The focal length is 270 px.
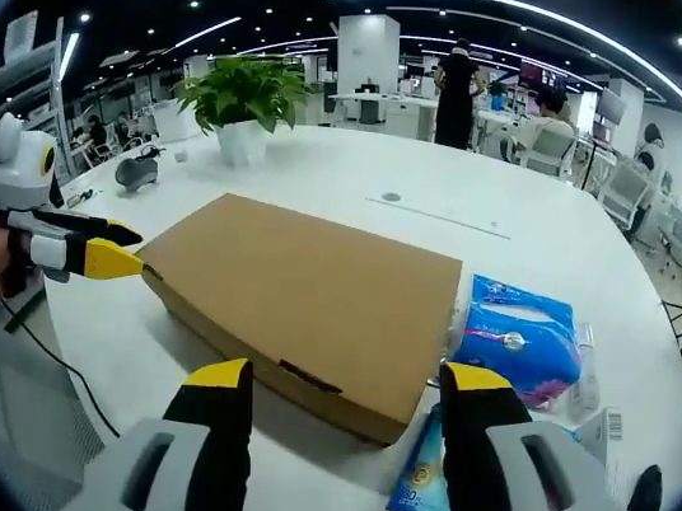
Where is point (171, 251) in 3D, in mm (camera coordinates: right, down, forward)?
(-168, -3, 227)

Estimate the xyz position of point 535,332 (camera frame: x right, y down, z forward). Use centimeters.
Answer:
(17.2, 7.0, 18.5)

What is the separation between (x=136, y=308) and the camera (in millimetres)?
277

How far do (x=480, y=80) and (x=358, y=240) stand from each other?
282.9 centimetres

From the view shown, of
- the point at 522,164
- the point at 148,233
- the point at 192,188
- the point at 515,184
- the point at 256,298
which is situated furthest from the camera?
the point at 522,164

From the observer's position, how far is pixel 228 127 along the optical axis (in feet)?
2.00

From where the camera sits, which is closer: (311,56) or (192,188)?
(192,188)

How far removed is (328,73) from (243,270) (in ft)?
21.05

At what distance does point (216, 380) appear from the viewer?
0.09 meters

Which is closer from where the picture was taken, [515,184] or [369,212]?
[369,212]

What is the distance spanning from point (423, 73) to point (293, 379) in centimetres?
650.5

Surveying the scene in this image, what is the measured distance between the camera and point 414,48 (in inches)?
189.90

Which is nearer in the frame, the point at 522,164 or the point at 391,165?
the point at 391,165

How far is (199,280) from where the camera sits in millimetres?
197

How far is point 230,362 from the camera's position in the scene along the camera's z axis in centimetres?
10.4

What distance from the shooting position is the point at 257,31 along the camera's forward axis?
4.49 metres

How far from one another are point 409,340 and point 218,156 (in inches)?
34.01

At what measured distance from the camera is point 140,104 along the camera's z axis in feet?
15.35

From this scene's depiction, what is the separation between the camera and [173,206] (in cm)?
50.5

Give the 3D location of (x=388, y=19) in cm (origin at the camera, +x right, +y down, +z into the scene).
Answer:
(99.8, -482.1, 383.1)

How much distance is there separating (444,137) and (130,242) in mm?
2834

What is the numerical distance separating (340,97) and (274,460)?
3.74m

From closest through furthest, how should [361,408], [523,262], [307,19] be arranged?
[361,408]
[523,262]
[307,19]
